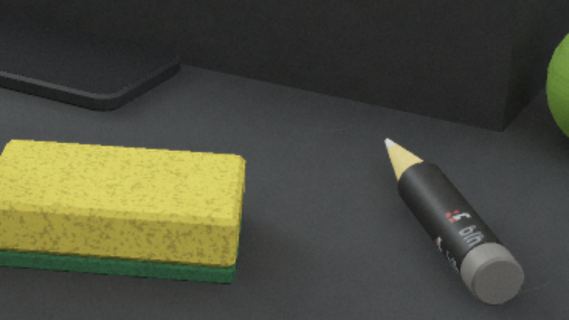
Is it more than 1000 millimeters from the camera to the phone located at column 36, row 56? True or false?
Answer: false
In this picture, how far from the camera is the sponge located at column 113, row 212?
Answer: Somewhere near 535 millimeters.
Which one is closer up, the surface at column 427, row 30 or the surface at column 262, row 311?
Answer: Closer: the surface at column 262, row 311
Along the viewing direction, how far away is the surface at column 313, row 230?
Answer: About 588 millimeters from the camera.
